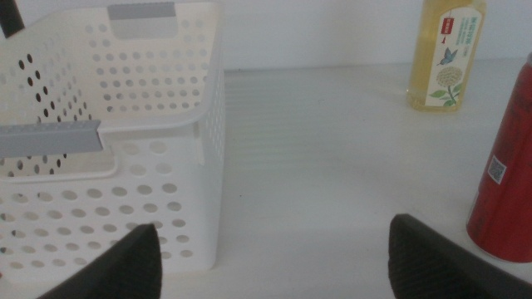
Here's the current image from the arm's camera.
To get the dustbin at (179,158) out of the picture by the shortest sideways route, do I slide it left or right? left
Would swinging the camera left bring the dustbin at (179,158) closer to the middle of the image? yes
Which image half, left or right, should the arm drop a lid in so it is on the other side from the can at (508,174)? left
